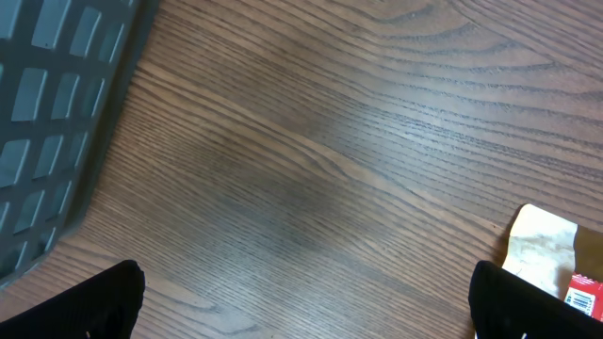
distance camera the point at [213, 234]
Answer in cm. No need to be exact.
It's about 25 centimeters away.
Compared with the point at [22, 284], is the point at [509, 76] farther from the camera? Yes or no?
No
Find the distance between the point at [227, 214] and the camera. Answer in cm. No need to be exact.
Approximately 25 centimeters.
If I'm looking through this camera, how far away is the point at [491, 40] in cm? No need to be exact.
Its depth is about 21 centimeters.
